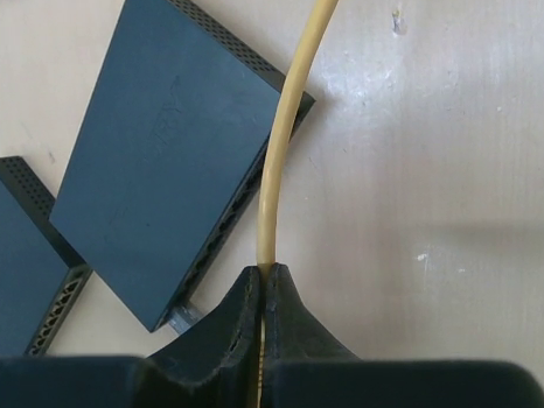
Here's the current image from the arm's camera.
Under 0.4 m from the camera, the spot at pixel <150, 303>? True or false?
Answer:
True
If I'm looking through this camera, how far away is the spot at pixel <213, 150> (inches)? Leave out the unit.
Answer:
8.4
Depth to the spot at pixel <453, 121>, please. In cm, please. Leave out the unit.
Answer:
18.2
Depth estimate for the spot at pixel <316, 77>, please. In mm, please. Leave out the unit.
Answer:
207
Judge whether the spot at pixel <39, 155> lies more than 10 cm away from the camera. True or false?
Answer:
True
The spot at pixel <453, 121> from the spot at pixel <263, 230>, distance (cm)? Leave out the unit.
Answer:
9.3
